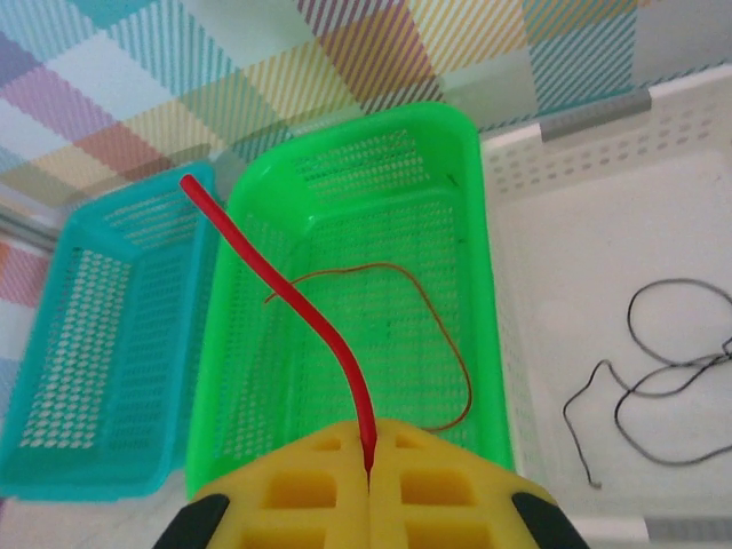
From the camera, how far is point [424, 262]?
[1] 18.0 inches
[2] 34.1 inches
1
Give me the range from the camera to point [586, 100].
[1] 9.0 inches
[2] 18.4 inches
2
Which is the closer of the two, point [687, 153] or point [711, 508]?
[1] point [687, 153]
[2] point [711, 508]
2
